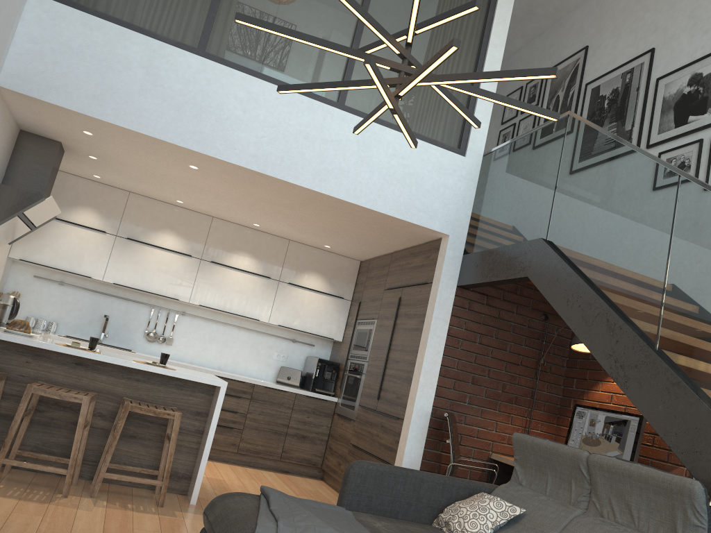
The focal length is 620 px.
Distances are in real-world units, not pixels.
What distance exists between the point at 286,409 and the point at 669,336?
417 cm

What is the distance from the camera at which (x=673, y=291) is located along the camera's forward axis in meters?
3.06

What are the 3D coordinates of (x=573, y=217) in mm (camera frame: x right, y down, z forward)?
(1405, -316, 3974)

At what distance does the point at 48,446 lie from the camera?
4154 mm

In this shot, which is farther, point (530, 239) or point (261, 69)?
point (261, 69)

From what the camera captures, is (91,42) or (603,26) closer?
(91,42)

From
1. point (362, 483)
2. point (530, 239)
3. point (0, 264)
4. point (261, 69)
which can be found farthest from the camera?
point (0, 264)

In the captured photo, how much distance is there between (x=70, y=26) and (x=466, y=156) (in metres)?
3.16

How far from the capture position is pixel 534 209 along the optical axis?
4.41m

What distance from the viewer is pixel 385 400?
5.40 m

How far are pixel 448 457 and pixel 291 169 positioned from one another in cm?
259

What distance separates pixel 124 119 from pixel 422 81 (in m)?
2.90

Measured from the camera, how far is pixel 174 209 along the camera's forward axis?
21.0ft

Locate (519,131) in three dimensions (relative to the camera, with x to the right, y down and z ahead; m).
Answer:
(1.93, -1.59, 7.26)

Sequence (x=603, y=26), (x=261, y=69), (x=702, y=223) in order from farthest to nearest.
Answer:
1. (x=603, y=26)
2. (x=261, y=69)
3. (x=702, y=223)

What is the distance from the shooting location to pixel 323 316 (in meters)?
6.84

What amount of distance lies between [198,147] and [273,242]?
2.35m

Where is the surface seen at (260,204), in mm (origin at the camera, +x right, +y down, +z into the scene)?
(-862, -561, 5558)

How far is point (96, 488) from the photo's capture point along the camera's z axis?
3.84 meters

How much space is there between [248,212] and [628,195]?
354 centimetres

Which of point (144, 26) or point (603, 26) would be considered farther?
point (603, 26)

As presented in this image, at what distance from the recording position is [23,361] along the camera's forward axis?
4151mm

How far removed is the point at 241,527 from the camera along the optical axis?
2.49 metres
